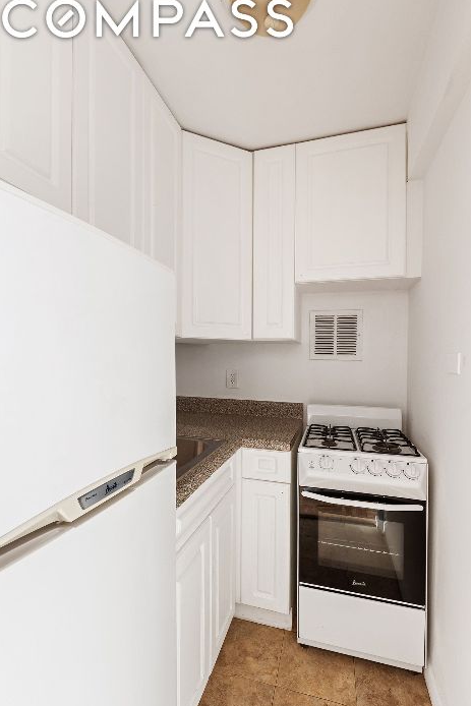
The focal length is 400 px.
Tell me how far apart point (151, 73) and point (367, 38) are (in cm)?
81

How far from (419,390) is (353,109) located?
1.33m

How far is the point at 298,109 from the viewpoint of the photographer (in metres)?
1.80

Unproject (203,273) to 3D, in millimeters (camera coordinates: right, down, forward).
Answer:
(-163, -410, 2027)

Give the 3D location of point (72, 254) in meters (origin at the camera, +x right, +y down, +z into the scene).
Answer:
(-0.24, -0.15, 0.58)

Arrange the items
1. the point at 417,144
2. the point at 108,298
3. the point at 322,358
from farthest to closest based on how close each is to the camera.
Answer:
the point at 322,358, the point at 417,144, the point at 108,298

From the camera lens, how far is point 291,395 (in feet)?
8.07

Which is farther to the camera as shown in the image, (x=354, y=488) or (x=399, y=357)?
(x=399, y=357)

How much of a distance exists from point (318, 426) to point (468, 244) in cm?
123

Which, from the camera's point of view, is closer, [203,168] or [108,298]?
[108,298]

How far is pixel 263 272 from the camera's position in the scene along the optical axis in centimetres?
212

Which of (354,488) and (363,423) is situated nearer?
(354,488)

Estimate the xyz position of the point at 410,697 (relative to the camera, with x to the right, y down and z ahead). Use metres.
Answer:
(0.67, 1.32, 1.52)

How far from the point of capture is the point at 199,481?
133cm

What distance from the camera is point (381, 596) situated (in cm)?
165

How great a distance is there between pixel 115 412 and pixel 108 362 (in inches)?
3.7

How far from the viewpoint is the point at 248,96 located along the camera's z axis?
170 cm

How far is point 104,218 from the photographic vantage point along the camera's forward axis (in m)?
1.25

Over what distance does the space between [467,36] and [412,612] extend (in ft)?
6.41

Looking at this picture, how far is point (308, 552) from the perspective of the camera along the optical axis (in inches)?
68.7

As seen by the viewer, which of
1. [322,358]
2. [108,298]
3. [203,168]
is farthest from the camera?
[322,358]

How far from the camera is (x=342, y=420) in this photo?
228 centimetres

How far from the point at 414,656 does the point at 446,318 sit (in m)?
1.34
